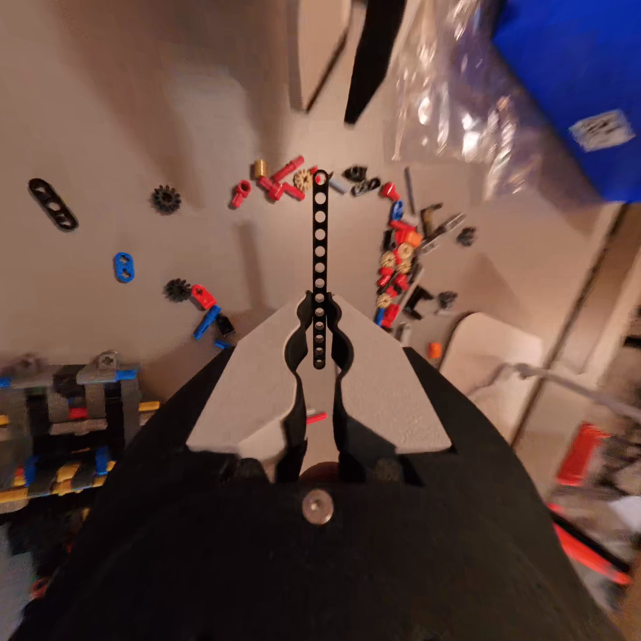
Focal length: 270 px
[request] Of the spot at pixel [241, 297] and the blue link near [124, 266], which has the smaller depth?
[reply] blue link near [124, 266]
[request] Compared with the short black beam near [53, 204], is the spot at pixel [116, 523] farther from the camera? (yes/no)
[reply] no
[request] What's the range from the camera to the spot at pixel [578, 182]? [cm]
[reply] 30.0
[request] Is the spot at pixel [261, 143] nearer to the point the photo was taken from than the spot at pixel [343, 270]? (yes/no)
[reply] yes
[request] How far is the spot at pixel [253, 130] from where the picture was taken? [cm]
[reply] 15.9
